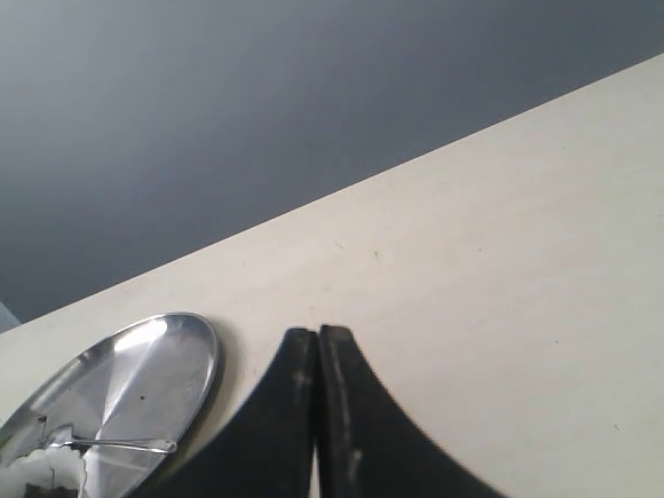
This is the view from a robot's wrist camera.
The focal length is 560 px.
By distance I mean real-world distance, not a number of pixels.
Q: need distance pixel (244, 136) to pixel (374, 22)
A: 29.2 cm.
Q: need distance pixel (342, 16) to pixel (595, 71)
A: 42.6 cm.
Q: need distance pixel (291, 83) to pixel (149, 143)
A: 27.4 cm.
Q: How far from the camera would you say pixel (291, 83) is?
A: 92.6 cm.
Q: So how far away from us is pixel (595, 71) in this picture?
A: 92.8 cm.
